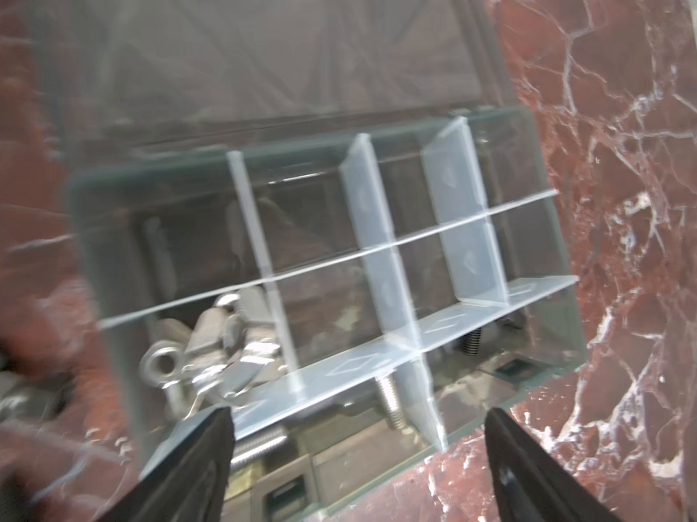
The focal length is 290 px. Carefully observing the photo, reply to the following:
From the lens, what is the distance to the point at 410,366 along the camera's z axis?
0.625 feet

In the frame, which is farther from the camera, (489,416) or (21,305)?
(21,305)

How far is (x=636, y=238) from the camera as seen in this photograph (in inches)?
12.77

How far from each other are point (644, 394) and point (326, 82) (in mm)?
451

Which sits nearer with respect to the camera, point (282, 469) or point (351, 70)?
point (282, 469)

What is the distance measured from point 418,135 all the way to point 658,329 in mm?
373

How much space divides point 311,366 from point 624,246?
0.367 meters

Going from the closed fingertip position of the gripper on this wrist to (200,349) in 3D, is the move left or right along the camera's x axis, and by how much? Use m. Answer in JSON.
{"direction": "left", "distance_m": 0.084}

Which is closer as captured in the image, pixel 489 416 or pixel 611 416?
pixel 489 416

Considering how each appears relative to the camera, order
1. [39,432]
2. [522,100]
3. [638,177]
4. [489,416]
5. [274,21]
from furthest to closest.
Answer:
[638,177] > [522,100] > [274,21] > [39,432] > [489,416]

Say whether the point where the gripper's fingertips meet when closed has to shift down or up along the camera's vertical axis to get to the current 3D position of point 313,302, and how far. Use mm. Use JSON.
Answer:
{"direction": "up", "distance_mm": 23}

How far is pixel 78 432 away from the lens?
0.175 metres

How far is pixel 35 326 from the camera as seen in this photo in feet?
0.564

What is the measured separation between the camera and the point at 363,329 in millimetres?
223

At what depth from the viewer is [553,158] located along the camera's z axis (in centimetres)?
29.3

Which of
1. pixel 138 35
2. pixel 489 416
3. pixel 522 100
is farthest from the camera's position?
pixel 522 100

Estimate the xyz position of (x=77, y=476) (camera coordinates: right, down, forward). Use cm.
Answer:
(-15.3, 11.4, 17.4)

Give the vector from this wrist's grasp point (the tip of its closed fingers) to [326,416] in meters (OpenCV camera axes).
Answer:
(-0.019, 0.053, 0.118)

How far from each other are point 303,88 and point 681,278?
48.7 cm

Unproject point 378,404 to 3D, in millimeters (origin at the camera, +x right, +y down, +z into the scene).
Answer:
(23, 101, 221)

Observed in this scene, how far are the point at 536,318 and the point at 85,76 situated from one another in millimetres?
371

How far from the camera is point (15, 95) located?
0.571 feet

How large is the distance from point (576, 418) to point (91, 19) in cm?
48.8

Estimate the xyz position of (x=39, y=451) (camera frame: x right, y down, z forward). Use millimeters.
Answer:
(-169, 98, 170)

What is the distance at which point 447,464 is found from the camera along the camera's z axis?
0.241 metres

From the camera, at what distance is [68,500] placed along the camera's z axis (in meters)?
0.172

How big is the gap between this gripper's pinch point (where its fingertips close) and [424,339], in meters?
0.105
